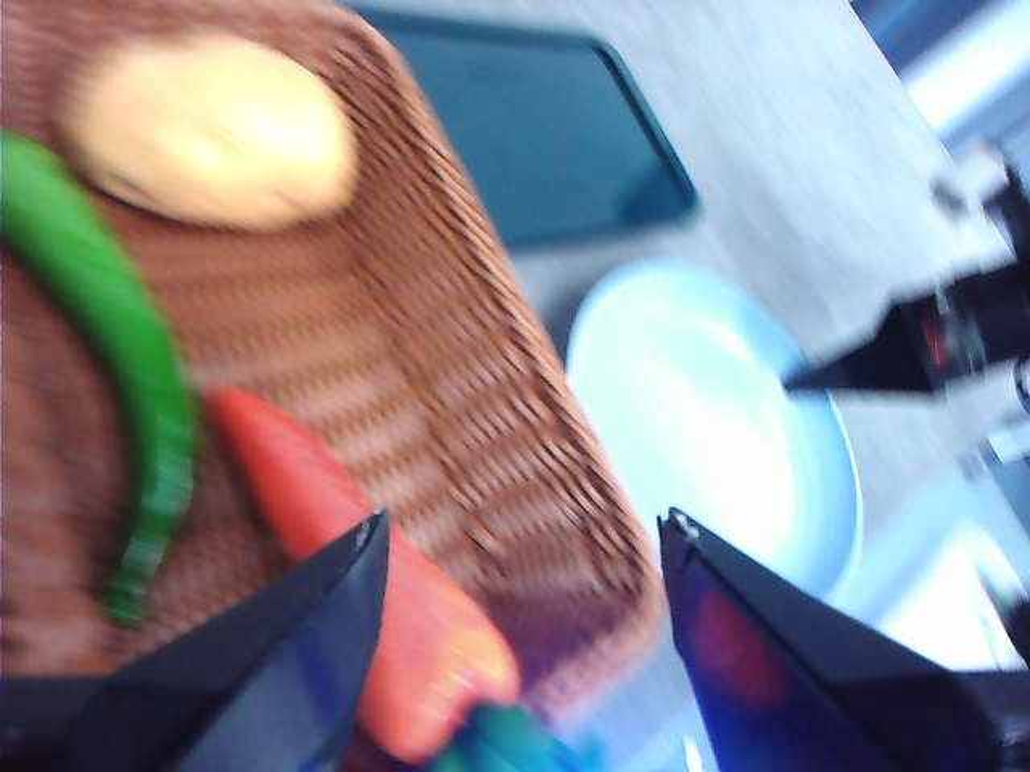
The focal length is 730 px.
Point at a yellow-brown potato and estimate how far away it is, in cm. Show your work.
Pixel: (201, 127)
Edge pixels: (198, 223), (222, 35)
Apparent size = sqrt((222 - 198)**2 + (223 - 35)**2) = 190 px
Actual size ~ 6.7 cm
Depth = focal length * actual size / apparent size = 730 * 6.7 / 190 = 25.7 cm
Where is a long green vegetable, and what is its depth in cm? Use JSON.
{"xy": [55, 232], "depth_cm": 22.9}
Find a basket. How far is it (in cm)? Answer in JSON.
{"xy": [380, 320], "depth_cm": 31.3}
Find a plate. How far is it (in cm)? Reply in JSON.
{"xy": [678, 357], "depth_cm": 42.3}
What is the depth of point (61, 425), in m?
0.235
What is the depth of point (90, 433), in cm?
23.9
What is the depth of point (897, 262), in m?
0.652
